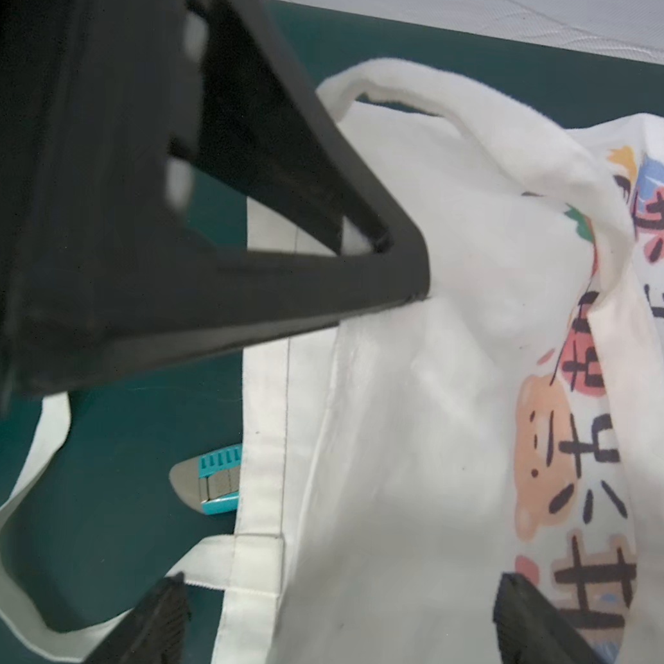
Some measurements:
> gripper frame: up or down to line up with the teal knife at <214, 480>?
Down.
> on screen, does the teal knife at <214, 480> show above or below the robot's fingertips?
Above.
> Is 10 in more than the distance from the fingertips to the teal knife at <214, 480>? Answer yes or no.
Yes.
